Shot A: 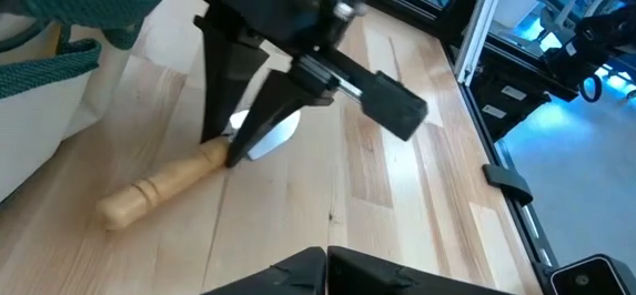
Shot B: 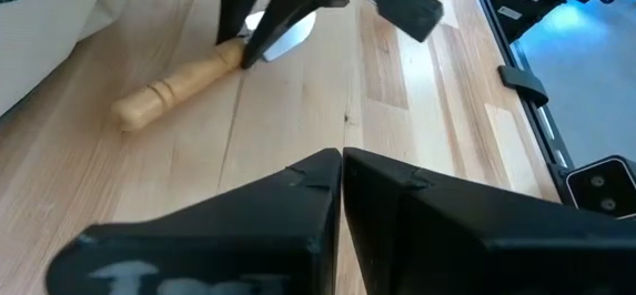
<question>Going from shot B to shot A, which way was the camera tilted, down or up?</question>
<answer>Up</answer>
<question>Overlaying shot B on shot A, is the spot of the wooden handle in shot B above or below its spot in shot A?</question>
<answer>Above</answer>
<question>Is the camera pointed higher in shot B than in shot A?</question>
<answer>No</answer>
